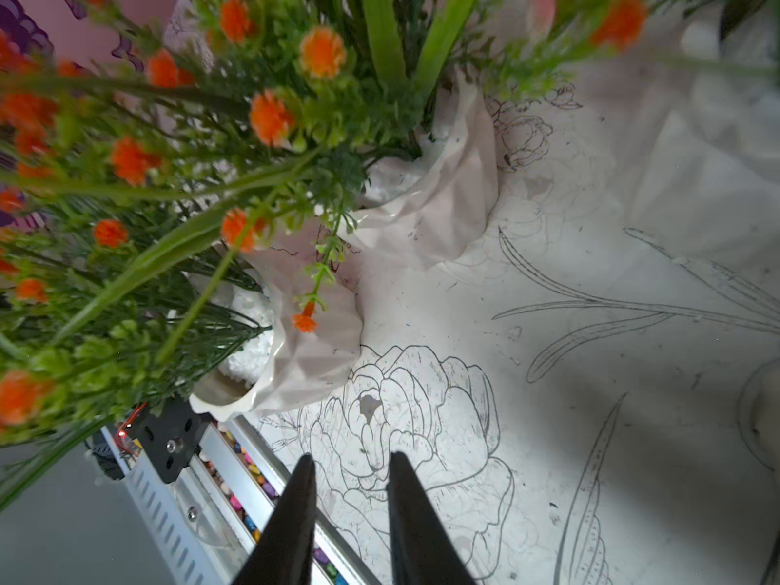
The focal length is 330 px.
Question: Is the gripper currently to the right of the white pot seen at (311, 360), so that it must move left? True or false?
Answer: true

Question: Along the direction of approach, how far does the white pot seen at (311, 360) lie ahead of the tips?
Answer: approximately 2.9 inches

